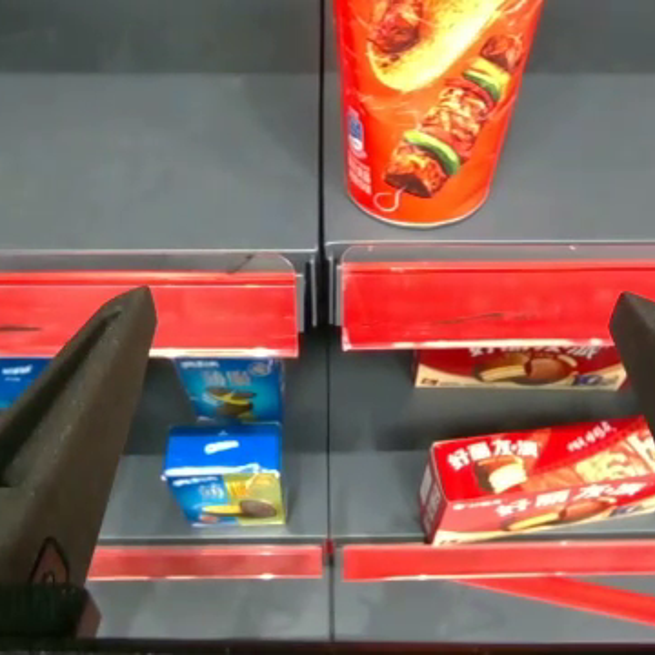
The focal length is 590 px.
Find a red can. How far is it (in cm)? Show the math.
Location: (430, 100)
Edges: (342, 113), (512, 113)
Size in pixels = 512 - 342 = 170 px
Actual size ~ 6.6 cm
Depth = focal length * actual size / size in pixels = 590 * 6.6 / 170 = 22.9 cm
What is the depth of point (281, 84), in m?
0.333
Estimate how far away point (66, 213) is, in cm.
28.5
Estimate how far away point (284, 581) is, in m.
0.565
